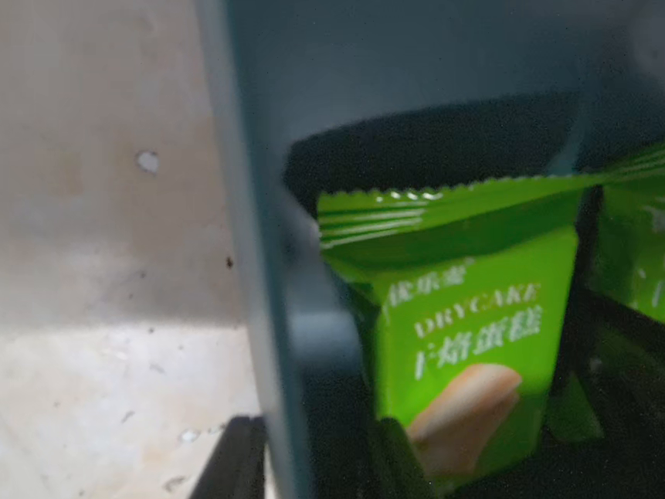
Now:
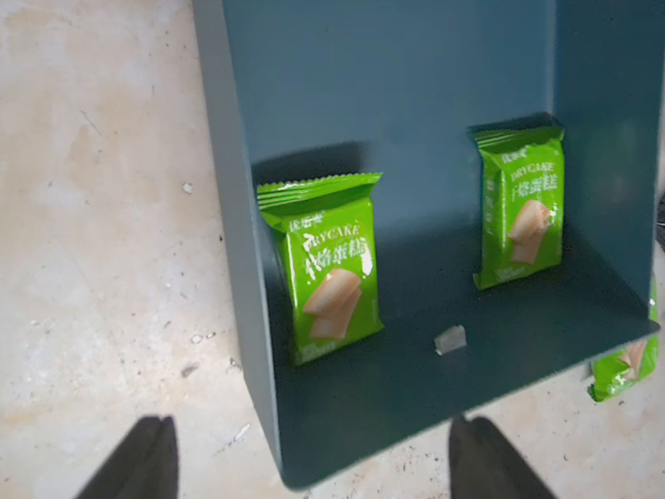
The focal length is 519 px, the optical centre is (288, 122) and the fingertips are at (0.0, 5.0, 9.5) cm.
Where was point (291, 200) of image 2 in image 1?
[392, 230]
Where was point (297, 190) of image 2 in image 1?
[406, 209]
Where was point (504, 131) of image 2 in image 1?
out of view
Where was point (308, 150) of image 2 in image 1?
[422, 115]
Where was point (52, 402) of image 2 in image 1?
out of view
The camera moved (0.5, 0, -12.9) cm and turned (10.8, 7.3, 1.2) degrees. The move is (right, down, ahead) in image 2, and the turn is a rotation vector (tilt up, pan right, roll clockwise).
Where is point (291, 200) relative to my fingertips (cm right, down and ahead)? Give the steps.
Same point in image 1: (392, 230)
Lens distortion: small
With the camera's turn undone = (392, 230) rotated by (-10.8, -7.3, -1.2) degrees = (332, 333)
Disparity in y = 333 − 200 = 133 px
Pixels from centre = 333 − 122 = 211 px
Depth = (focal length × move down − pixels from centre × move ahead) ÷ disparity = (519 × 0 − 211 × (-12.9)) ÷ 133 = (0 − (-2721.9)) ÷ 133 = 2721.9 ÷ 133 = 20.5 cm
Right of the camera ≈ 0.1 cm
Down from the camera ≈ 2.9 cm
From the fingertips = (right, down, depth) − fingertips = (0.1, 2.9, 20.5) − (0.0, 5.0, 9.5) = (0.1, -2.1, 11.0) cm
Between the fingers? no
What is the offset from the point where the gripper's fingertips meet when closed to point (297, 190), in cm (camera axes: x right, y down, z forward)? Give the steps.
Same point in image 1: (406, 209)
Lens distortion: small
With the camera's turn undone = (406, 209) rotated by (-10.8, -7.3, -1.2) degrees = (345, 309)
Disparity in y = 309 − 190 = 119 px
Pixels from centre = 309 − 122 = 187 px
Depth = (focal length × move down − pixels from centre × move ahead) ÷ disparity = (519 × 0 − 187 × (-12.9)) ÷ 119 = (0 − (-2412.3)) ÷ 119 = 2412.3 ÷ 119 = 20.3 cm
Right of the camera ≈ 0.4 cm
Down from the camera ≈ 2.5 cm
From the fingertips = (right, down, depth) − fingertips = (0.4, 2.5, 20.3) − (0.0, 5.0, 9.5) = (0.4, -2.5, 10.8) cm
Between the fingers? no
